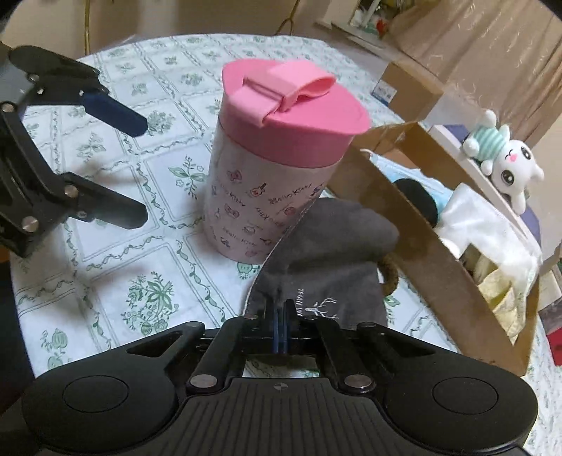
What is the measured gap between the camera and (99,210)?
98 mm

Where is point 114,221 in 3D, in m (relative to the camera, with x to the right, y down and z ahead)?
(-0.080, -0.010, 0.109)

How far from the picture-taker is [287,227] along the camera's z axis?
171 mm

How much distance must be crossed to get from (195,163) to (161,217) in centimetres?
7.0

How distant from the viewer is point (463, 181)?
0.32 metres

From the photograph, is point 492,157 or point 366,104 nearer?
point 492,157

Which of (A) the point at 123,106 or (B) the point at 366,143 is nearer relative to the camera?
(A) the point at 123,106

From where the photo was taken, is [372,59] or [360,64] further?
[372,59]

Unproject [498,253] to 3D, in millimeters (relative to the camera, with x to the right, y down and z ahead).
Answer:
(236, 11, 212)

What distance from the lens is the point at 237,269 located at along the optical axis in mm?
200

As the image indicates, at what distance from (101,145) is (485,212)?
42.9 centimetres

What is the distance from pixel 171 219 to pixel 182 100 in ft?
0.62

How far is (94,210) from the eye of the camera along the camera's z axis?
0.314 feet

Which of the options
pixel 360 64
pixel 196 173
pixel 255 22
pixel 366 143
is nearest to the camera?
pixel 196 173

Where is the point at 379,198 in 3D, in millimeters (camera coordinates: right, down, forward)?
(92, -41, 231)

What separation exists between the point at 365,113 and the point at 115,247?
0.635ft

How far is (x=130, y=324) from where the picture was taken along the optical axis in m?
0.15

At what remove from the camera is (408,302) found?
0.755 feet

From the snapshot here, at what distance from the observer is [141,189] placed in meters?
0.21

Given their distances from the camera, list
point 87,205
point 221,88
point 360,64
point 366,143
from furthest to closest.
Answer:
point 360,64
point 221,88
point 366,143
point 87,205

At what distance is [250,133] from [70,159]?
22.3 centimetres

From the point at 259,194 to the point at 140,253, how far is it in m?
0.11

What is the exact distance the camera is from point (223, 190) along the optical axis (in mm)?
150
